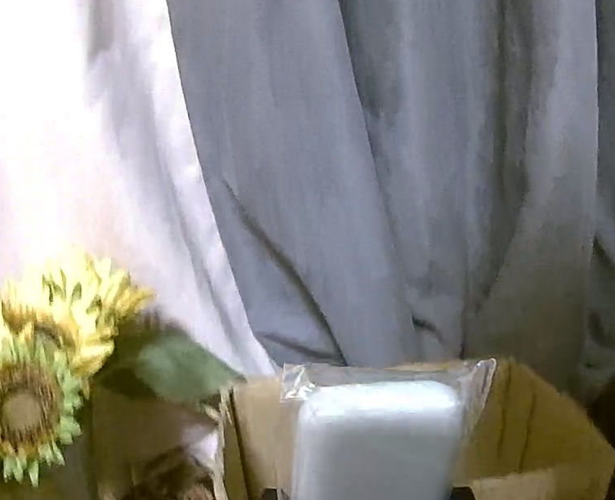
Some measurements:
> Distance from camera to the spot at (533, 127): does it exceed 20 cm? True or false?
true
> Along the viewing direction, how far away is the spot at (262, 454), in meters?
0.362 m
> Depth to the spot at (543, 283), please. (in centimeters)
36.5 cm
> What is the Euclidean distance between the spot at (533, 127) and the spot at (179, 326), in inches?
12.5 in
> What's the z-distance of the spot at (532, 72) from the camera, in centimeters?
33.5 cm
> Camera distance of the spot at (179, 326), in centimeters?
40.3 cm
